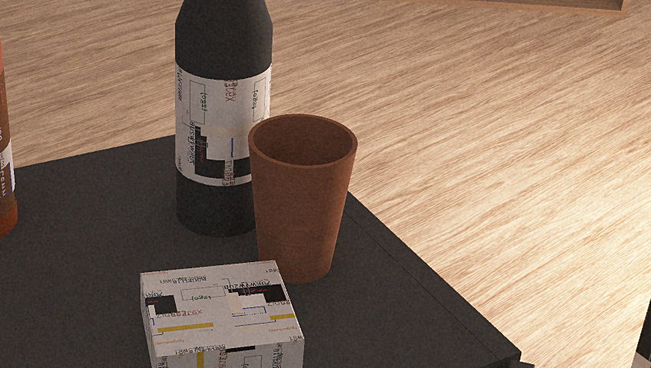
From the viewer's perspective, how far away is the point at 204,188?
2.269 feet

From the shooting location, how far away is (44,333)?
61.7 cm

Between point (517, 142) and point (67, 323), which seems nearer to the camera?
point (67, 323)

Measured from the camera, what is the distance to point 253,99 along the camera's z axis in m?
0.67

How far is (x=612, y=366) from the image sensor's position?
1385mm

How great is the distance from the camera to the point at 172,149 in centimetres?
80.2

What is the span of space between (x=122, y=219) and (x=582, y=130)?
1.35m

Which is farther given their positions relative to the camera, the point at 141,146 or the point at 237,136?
the point at 141,146

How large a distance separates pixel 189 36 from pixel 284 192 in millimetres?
110

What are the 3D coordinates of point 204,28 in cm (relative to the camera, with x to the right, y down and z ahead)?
(-7.1, -9.2, 63.7)

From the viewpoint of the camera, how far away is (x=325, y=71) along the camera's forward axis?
6.776 feet

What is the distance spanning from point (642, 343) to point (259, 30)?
678 millimetres

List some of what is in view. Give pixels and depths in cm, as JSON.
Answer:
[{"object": "cup", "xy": [299, 192], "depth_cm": 62.8}]

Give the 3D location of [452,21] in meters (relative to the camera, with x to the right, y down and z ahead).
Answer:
(0.273, -0.348, 2.317)

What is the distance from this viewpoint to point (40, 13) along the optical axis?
2206mm

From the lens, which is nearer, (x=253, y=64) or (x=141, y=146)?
(x=253, y=64)

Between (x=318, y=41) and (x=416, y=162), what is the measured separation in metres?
0.49

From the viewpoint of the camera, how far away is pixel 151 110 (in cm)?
188.7
